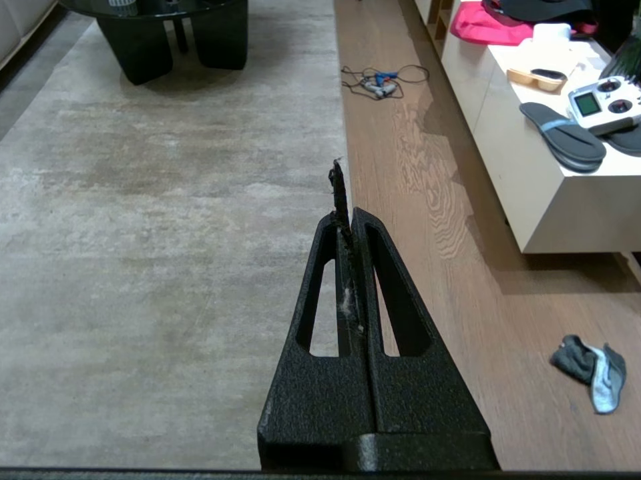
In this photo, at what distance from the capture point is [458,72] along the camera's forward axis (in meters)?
1.819

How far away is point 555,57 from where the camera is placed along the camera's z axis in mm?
1319

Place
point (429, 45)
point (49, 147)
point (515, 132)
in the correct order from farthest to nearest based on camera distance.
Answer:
point (429, 45)
point (49, 147)
point (515, 132)

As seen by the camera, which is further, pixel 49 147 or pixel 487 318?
pixel 49 147

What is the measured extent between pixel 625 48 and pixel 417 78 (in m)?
1.017

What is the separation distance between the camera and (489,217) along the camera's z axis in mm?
1528

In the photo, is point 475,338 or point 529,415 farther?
point 475,338

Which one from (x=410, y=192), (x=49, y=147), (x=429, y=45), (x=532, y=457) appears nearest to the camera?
(x=532, y=457)

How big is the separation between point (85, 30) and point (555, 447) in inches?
115.93

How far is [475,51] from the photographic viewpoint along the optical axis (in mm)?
1612

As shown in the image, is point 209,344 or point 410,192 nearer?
point 209,344

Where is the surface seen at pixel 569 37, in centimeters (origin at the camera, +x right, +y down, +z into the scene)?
(80.9, -65.8, 142.0)

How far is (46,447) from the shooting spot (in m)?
1.007

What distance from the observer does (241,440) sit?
102.0 centimetres

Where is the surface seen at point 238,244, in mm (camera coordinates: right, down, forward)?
(-273, 17, 1425)

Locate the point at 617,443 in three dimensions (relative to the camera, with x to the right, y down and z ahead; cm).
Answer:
(71.2, 48.9, 103.0)

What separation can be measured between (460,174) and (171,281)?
3.692ft

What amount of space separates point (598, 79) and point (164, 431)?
1.584 meters

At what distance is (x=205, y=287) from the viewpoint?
131.1cm

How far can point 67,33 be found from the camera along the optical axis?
2446mm

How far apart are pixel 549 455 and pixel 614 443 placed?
6.61 inches

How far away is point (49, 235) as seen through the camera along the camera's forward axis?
1.442 m

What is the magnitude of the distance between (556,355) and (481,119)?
85.3cm
